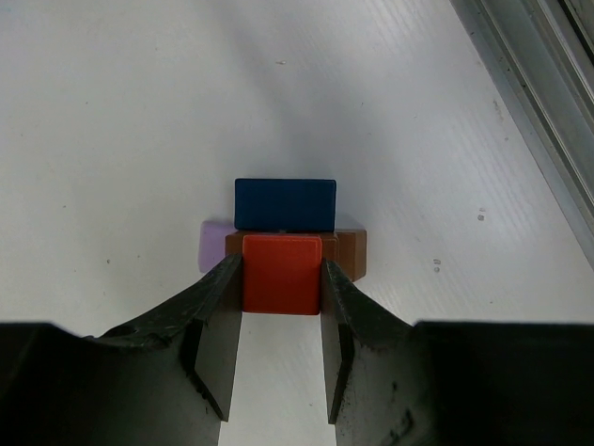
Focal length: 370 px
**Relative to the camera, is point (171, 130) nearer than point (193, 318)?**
No

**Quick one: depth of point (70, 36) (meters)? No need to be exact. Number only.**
0.25

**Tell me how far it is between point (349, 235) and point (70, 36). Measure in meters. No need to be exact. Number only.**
0.23

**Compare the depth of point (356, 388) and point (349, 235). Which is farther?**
point (349, 235)

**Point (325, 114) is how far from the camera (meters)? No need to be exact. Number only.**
0.24

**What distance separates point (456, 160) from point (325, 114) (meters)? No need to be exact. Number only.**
0.09

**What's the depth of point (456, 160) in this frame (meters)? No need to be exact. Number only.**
0.23

